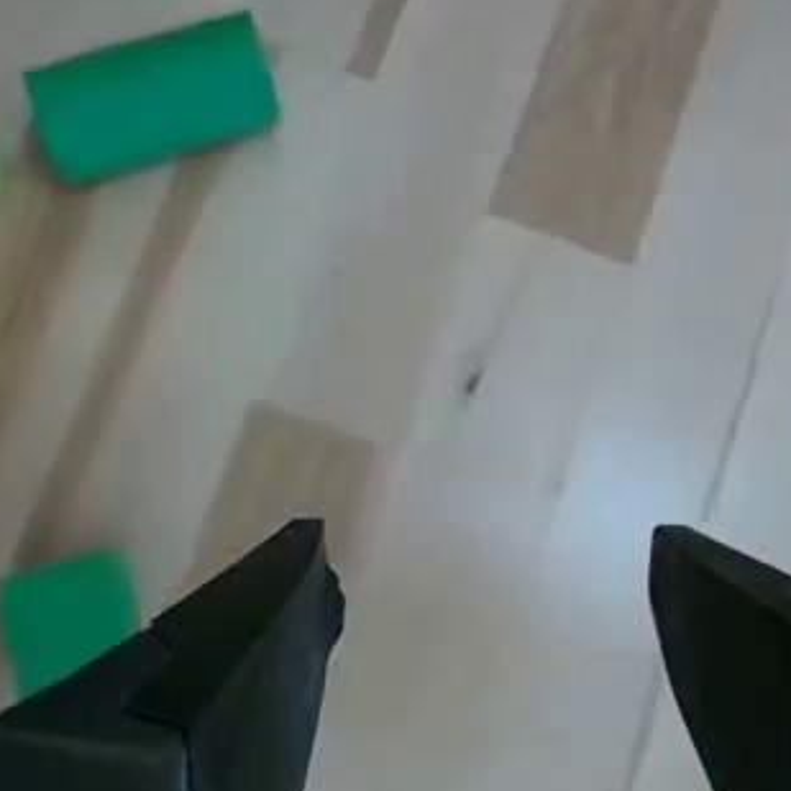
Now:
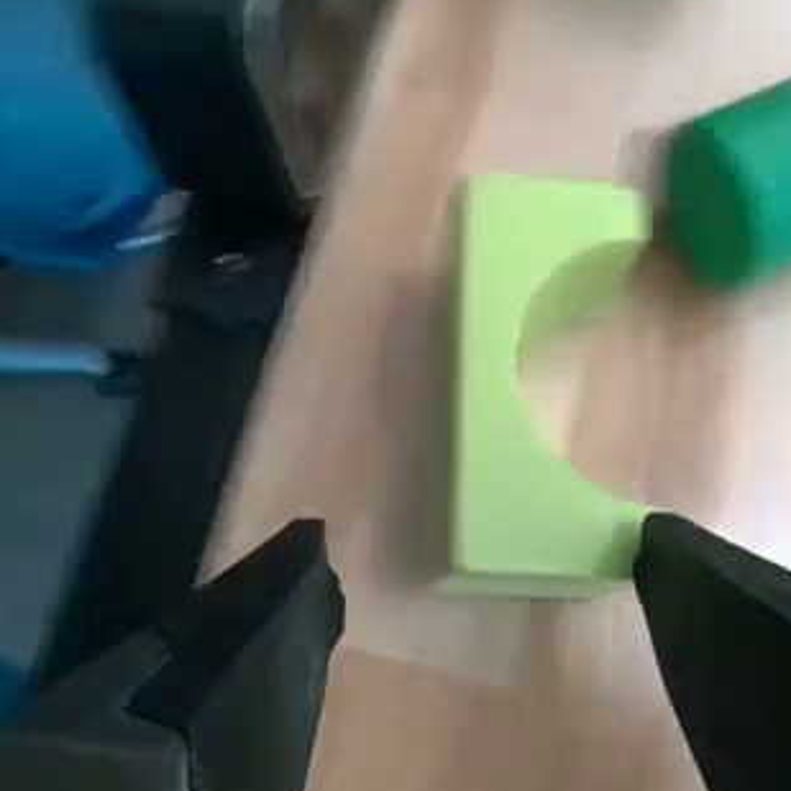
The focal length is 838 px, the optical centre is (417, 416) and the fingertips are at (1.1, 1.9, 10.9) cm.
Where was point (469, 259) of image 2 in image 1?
out of view
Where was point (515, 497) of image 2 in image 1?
out of view
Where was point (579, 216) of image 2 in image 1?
out of view
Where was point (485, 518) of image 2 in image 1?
out of view
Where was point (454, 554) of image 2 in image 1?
out of view
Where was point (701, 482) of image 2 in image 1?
[42, 303]
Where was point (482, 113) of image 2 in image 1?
out of view
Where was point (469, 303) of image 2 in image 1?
out of view
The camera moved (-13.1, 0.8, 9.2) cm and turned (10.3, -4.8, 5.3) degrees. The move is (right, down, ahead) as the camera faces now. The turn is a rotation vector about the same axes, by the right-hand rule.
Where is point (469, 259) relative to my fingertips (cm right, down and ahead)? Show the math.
Match in image 1: out of view, so can't triangulate
Depth by eye ≈ 12.2 cm
Right of the camera = (x - centre x) * depth / focal length = (469 - 417) * 12.2 / 838 = 0.8 cm
Down from the camera = (y - centre y) * depth / focal length = (259 - 416) * 12.2 / 838 = -2.3 cm
From the fingertips = (right, down, depth) - fingertips = (0.8, -2.3, 12.2) - (1.1, 1.9, 10.9) = (-0.3, -4.2, 1.3) cm
Between the fingers? no
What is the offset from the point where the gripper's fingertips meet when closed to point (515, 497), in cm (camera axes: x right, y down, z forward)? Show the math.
Match in image 1: out of view, so can't triangulate
Depth by eye ≈ 11.2 cm
Right of the camera = (x - centre x) * depth / focal length = (515 - 417) * 11.2 / 838 = 1.3 cm
Down from the camera = (y - centre y) * depth / focal length = (497 - 416) * 11.2 / 838 = 1.1 cm
From the fingertips = (right, down, depth) - fingertips = (1.3, 1.1, 11.2) - (1.1, 1.9, 10.9) = (0.2, -0.8, 0.3) cm
Between the fingers? maybe
